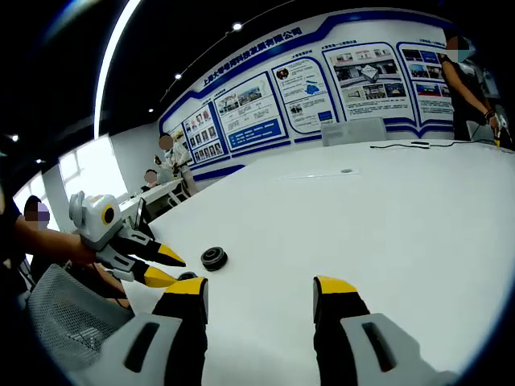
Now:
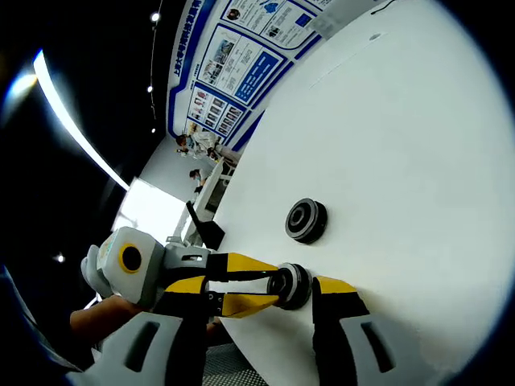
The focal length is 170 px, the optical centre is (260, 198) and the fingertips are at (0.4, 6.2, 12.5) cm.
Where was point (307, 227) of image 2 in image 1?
[213, 260]
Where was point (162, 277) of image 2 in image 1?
[112, 239]
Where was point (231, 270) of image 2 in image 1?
[160, 252]
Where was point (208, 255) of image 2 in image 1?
[149, 240]
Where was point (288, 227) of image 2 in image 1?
[203, 255]
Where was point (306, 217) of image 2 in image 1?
[215, 256]
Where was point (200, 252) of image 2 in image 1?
[145, 236]
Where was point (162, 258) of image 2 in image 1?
[119, 229]
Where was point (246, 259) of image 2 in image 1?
[171, 251]
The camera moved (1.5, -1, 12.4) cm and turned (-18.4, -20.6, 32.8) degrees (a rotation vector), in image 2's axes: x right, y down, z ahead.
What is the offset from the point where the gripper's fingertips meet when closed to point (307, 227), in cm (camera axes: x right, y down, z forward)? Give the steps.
In image 1: (213, 260)
Lens distortion: too large to triangulate
Estimated depth ≈ 14.3 cm
Right of the camera ≈ 4.1 cm
Down from the camera ≈ 2.5 cm
Offset = (right, down, depth) - fingertips = (4.1, 2.5, 14.3) - (0.4, 6.2, 12.5) = (3.7, -3.7, 1.8) cm
Between the fingers? no
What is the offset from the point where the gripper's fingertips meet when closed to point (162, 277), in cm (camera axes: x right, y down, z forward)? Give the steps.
In image 1: (112, 239)
Lens distortion: too large to triangulate
Estimated depth ≈ 14.6 cm
Right of the camera ≈ -10.6 cm
Down from the camera ≈ 8.5 cm
Offset = (right, down, depth) - fingertips = (-10.6, 8.5, 14.6) - (0.4, 6.2, 12.5) = (-11.0, 2.3, 2.1) cm
Between the fingers? no
